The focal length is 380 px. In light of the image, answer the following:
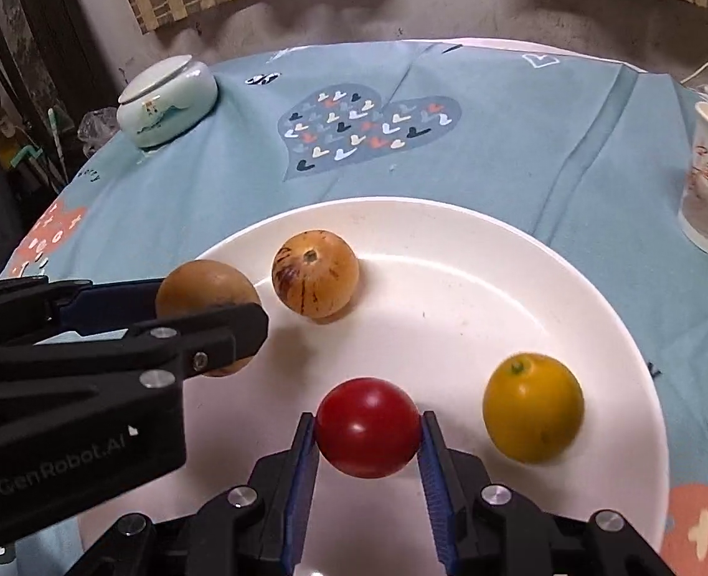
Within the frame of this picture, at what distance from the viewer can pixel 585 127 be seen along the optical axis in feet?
0.845

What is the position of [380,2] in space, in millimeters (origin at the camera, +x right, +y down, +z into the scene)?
(54, -713, 758)

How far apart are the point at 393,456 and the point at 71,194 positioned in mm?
534

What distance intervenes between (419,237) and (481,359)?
2.66 inches

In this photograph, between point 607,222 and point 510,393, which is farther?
point 607,222

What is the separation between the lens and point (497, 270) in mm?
169

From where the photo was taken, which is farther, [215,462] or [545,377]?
[215,462]

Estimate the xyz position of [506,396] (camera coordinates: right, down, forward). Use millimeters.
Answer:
(51, 35, 117)

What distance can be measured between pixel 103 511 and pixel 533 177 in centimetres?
31.3

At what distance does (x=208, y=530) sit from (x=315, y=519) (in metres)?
0.090

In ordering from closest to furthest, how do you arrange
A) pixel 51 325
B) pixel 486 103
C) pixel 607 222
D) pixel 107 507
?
pixel 51 325 → pixel 107 507 → pixel 607 222 → pixel 486 103

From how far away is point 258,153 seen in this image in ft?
1.023

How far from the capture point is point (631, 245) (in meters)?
0.181

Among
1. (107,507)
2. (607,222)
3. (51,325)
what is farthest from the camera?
(607,222)

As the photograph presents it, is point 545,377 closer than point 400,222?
Yes

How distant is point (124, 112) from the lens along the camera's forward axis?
378mm

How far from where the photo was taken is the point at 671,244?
6.88 inches

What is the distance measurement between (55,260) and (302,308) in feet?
1.113

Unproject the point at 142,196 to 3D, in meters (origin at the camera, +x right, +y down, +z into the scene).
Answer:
(-0.210, -0.095, 0.335)

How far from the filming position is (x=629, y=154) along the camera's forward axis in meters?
0.231

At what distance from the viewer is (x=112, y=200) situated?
352mm

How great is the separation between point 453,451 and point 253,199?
0.237 metres

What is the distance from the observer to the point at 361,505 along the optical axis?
13.5 cm
